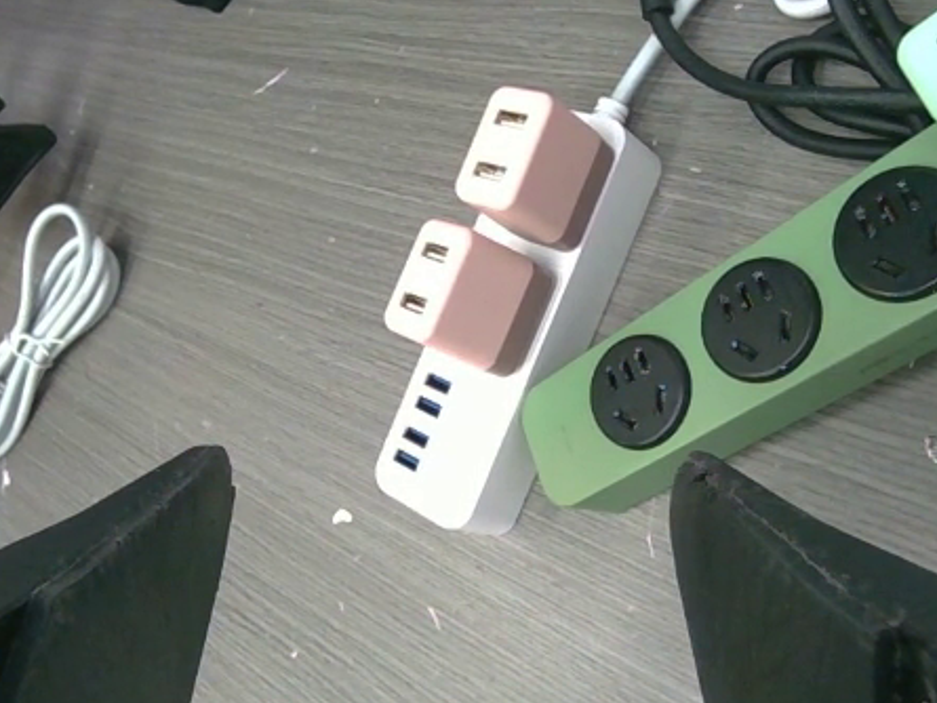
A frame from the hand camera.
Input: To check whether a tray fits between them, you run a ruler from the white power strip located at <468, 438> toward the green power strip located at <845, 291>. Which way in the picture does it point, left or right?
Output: Right
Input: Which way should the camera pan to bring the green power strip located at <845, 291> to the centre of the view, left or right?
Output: Right
